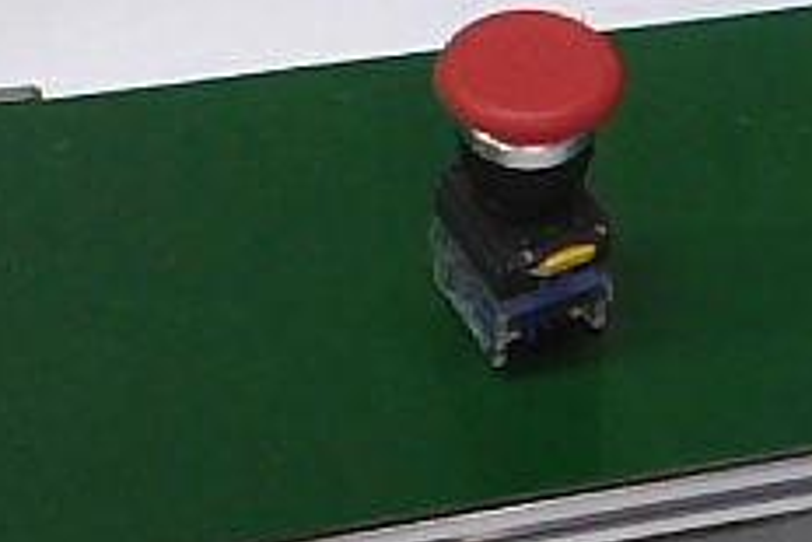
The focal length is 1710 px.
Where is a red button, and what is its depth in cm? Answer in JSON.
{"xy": [533, 78], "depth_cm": 34.5}
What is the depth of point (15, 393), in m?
0.384
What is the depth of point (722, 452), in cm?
38.0
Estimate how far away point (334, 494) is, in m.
0.368
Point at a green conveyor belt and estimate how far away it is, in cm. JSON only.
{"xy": [113, 330], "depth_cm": 39.8}
